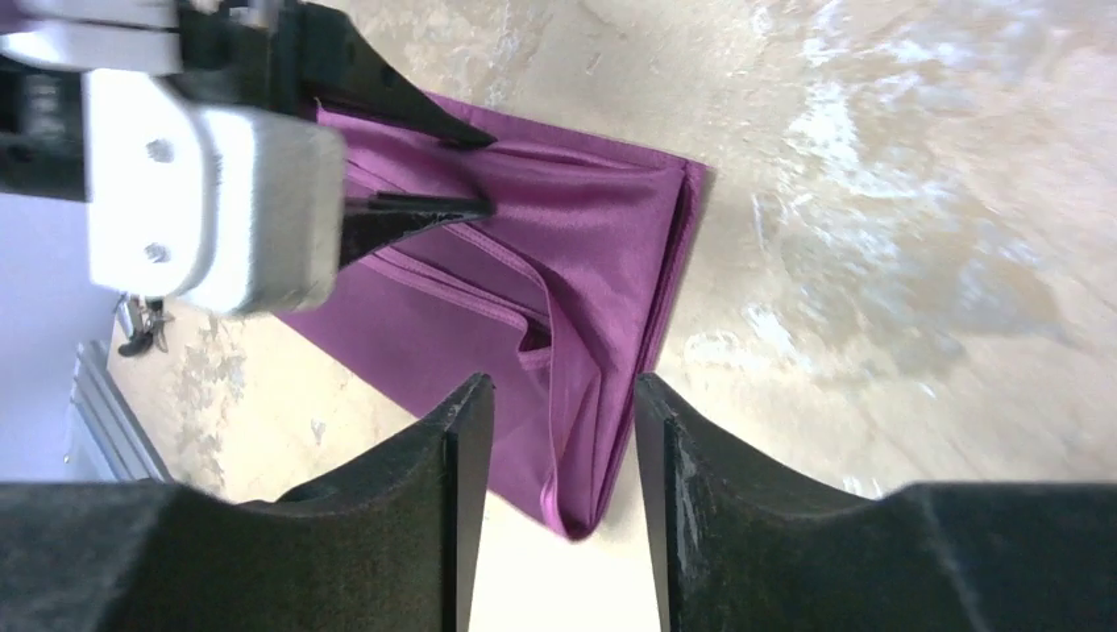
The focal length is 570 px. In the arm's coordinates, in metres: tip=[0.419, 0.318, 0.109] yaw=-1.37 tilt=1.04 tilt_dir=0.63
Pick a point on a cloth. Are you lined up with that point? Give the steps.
Cloth: pixel (522, 296)
Where the gripper would land, going straight down: (701, 364)
Error right in the image: about -0.086 m
Error up in the image: about 0.029 m
Image right, in the arm's axes = (cos(yaw), sin(yaw)) = (cos(-1.37), sin(-1.37)) = (0.199, -0.980)
Image up, in the arm's axes = (-sin(yaw), cos(yaw)) = (0.980, 0.199)
Move = error right * image right + error up * image up = -0.086 * (0.199, -0.980) + 0.029 * (0.980, 0.199) = (0.011, 0.090) m
New position = tip + move = (0.419, 0.318) + (0.011, 0.090) = (0.430, 0.408) m
Length of the move = sqrt(0.011^2 + 0.090^2) = 0.091 m
Lined up (within 0.02 m)? 0.091 >= 0.02, so no
